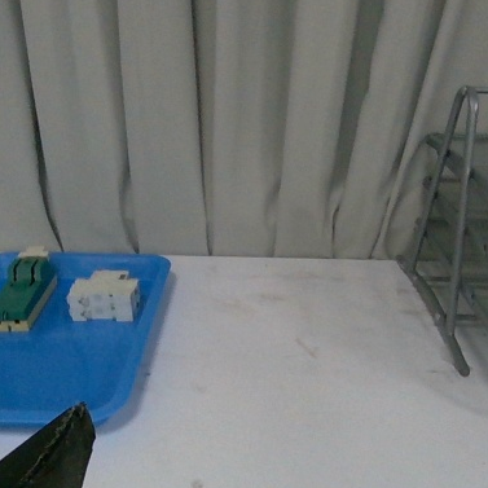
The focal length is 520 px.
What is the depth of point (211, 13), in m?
0.573
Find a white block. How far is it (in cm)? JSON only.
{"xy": [102, 297], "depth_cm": 58.9}
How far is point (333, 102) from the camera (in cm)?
62.0
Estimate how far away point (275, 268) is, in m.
0.737
